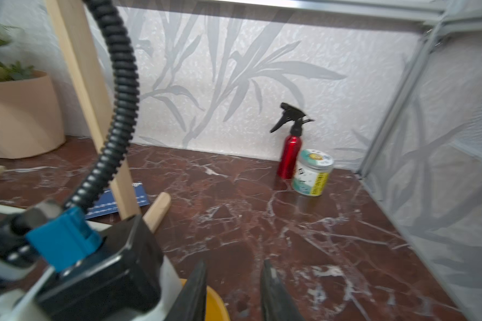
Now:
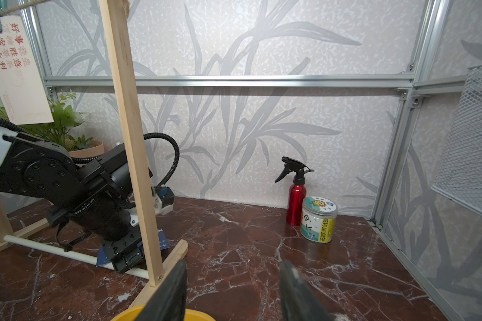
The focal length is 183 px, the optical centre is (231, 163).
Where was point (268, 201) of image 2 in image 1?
[257, 153]
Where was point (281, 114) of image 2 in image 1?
[282, 48]
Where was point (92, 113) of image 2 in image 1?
[25, 29]
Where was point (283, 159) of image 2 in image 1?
[282, 105]
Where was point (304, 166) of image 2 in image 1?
[303, 115]
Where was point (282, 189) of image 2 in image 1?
[274, 140]
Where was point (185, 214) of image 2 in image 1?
[166, 166]
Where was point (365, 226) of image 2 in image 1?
[353, 179]
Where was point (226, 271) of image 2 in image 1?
[216, 227]
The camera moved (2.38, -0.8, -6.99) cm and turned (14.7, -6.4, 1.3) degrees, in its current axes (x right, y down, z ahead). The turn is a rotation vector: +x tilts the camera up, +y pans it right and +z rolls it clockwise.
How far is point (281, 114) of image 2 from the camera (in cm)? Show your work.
Same point in image 1: (282, 48)
Lens distortion: small, but non-square pixels can throw off triangulation
Estimated depth ≈ 59.4 cm
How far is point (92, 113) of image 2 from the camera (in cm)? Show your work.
Same point in image 1: (25, 29)
Lens distortion: small, but non-square pixels can throw off triangulation
Estimated depth ≈ 71.0 cm
